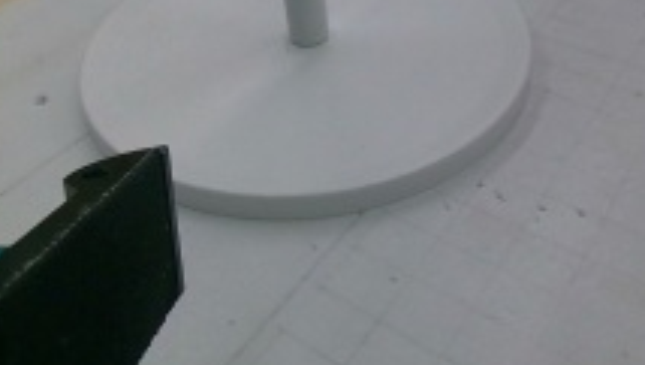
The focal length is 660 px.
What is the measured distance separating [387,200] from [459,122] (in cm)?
4.6

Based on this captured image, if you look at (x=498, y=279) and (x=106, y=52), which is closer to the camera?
(x=498, y=279)

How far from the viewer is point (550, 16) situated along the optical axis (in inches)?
12.89

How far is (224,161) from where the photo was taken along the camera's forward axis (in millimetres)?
259

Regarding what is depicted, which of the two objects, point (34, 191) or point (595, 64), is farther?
point (595, 64)

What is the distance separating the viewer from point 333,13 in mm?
328

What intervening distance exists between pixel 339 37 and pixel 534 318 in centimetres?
16.5

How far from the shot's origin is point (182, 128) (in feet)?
0.907

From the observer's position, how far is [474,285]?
0.221m

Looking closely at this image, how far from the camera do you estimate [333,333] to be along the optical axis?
0.703 feet

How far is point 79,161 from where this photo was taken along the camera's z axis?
284 millimetres

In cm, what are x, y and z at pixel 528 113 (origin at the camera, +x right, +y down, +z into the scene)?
(9.1, -3.0, 27.7)

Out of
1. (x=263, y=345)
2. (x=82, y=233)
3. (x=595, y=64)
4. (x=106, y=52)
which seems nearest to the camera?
(x=82, y=233)

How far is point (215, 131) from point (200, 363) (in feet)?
0.323

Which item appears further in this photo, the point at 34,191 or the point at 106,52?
the point at 106,52

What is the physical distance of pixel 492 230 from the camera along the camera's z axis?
236mm

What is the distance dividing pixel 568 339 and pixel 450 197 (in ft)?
0.230

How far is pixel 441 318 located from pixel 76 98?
0.658ft

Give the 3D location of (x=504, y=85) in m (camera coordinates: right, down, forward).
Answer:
(0.079, -0.042, 0.276)

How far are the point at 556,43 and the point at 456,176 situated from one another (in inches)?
4.21

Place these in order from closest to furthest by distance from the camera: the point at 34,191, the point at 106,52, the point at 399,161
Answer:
1. the point at 399,161
2. the point at 34,191
3. the point at 106,52

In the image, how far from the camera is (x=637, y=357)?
19.6 centimetres

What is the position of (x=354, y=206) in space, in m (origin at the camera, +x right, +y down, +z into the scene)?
(0.012, 0.009, 0.247)
